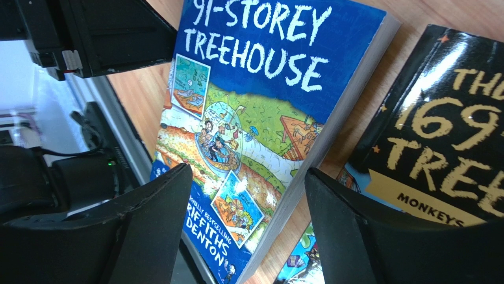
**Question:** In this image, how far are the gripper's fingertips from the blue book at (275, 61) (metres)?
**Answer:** 0.063

